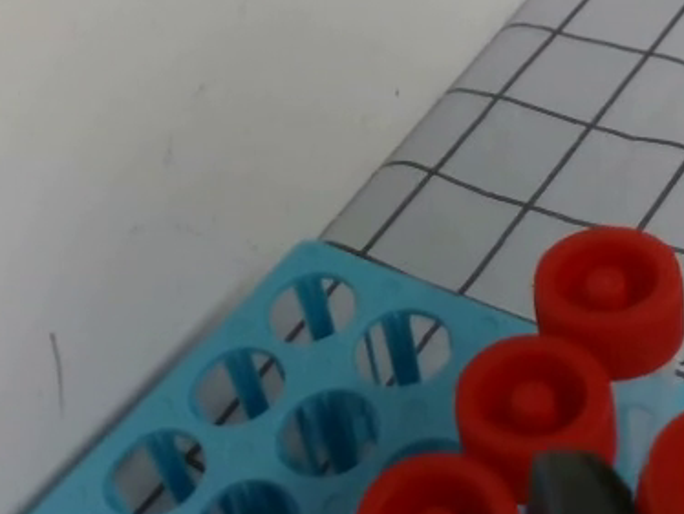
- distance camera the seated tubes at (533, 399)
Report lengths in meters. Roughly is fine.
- I'd estimate 0.21 m.
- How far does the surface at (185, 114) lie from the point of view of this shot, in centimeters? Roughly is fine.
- Somewhere near 35 cm.
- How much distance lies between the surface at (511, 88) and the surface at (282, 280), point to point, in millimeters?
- Close to 170 mm.
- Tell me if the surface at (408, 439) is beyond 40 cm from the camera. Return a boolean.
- false
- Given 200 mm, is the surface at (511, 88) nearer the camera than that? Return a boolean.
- false
